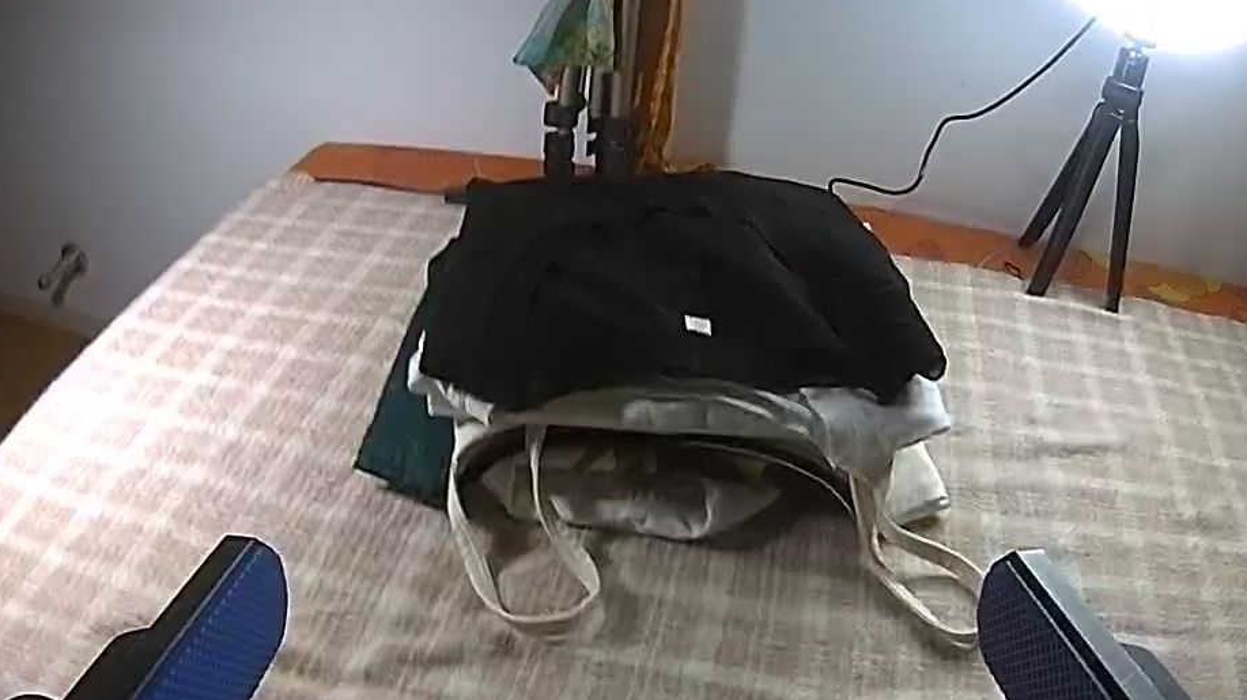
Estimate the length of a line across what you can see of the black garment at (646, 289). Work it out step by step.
Physical span ≈ 28.6 cm
Opposite edges: (427, 295), (905, 282)
Span in pixels = √((905 - 427)² + (295 - 282)²) = 478 px
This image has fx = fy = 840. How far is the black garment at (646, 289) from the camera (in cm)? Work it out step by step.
Depth = focal length · physical span / span in pixels = 840 · 28.6 / 478 = 50.3 cm
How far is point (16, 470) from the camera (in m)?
0.472
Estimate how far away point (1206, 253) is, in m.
0.668
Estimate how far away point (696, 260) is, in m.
0.490
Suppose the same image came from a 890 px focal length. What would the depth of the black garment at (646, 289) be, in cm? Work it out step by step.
Depth = focal length · physical span / span in pixels = 890 · 28.6 / 478 = 53.3 cm
